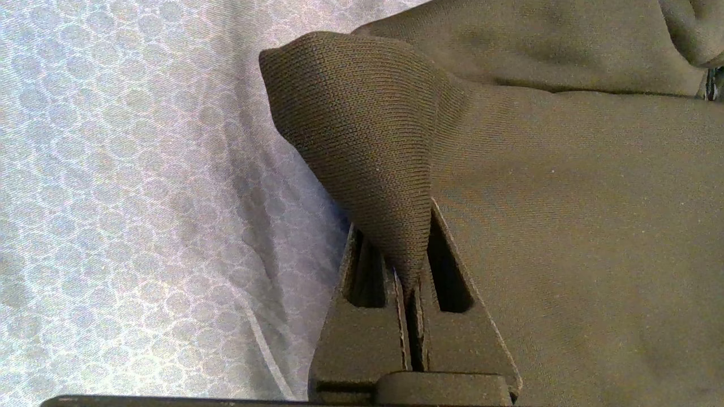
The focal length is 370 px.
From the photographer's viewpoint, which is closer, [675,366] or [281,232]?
[281,232]

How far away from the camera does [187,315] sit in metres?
0.129

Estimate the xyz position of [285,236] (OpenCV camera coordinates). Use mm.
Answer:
(-28, 11, 140)

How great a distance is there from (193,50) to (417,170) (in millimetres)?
96

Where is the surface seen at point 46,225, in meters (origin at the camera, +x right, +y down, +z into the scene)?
(-0.101, 0.006, 0.117)

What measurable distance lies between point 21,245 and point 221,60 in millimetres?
88

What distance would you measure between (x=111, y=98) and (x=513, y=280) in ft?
0.558

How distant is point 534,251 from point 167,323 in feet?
0.499

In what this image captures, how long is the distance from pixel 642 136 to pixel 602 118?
0.030m

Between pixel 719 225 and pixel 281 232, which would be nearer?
pixel 281 232

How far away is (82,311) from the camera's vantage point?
120 mm

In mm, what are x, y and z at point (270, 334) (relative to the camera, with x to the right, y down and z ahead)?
(-33, 47, 136)

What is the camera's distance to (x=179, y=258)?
13.0cm

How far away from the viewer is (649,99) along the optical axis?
18.8 cm

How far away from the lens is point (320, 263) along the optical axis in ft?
0.468

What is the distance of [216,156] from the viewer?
5.31 inches

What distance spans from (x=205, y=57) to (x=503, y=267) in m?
0.145

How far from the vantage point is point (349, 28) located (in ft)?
0.493

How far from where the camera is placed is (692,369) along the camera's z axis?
0.195 metres

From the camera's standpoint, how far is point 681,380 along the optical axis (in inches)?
7.61
